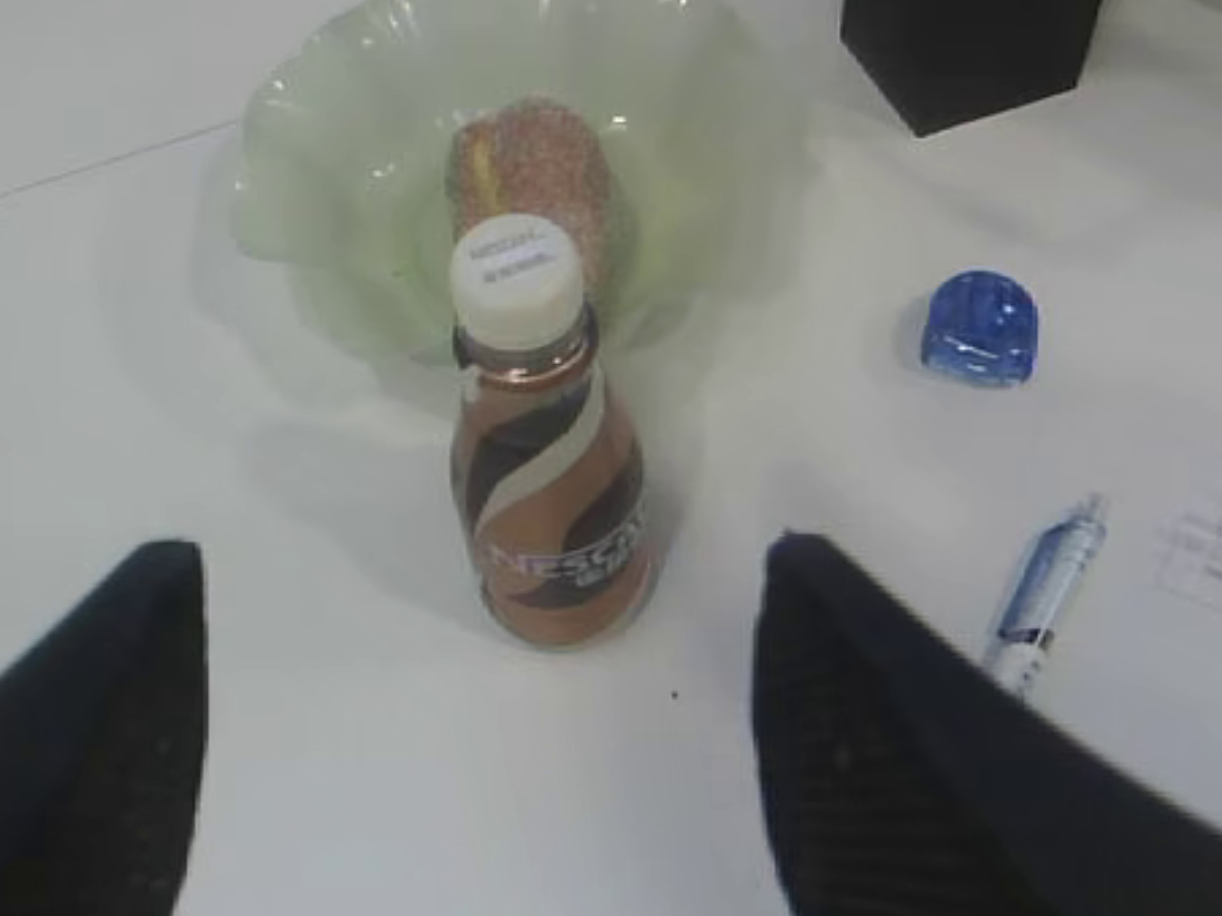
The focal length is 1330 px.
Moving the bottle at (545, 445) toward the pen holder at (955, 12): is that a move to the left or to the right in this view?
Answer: right
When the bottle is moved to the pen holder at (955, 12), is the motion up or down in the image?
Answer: up
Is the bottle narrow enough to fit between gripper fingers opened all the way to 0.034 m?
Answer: no
